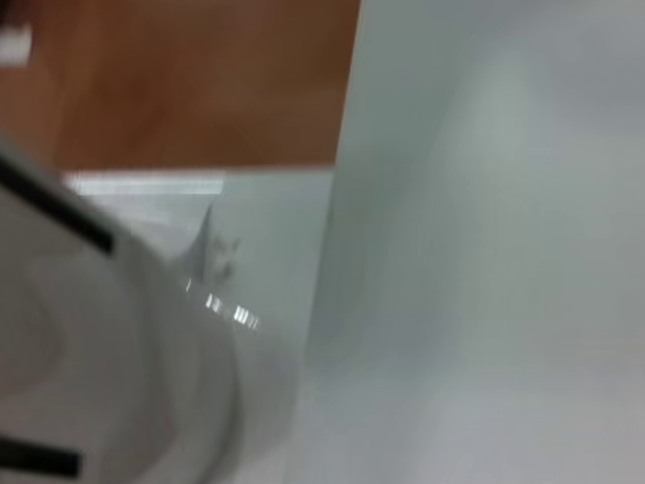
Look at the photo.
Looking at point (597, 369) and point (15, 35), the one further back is point (15, 35).
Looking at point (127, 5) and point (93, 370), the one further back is point (127, 5).
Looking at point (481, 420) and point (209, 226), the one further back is point (209, 226).
